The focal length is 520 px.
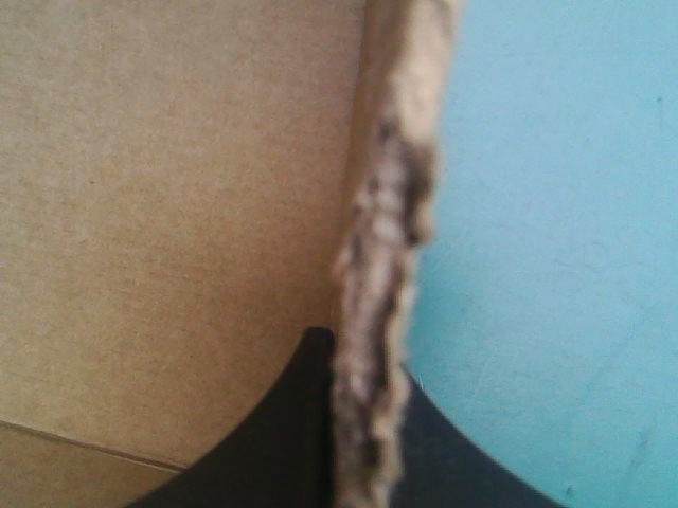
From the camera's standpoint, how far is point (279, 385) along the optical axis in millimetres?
92

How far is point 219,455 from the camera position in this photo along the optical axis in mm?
70

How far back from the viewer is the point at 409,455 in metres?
0.071

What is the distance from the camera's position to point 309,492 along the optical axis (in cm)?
6.2

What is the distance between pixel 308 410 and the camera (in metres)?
0.084

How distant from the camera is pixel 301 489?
0.203 ft

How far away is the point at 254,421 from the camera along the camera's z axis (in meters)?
0.080

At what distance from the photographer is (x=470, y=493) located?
0.203ft

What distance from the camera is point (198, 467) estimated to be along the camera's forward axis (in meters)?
0.067
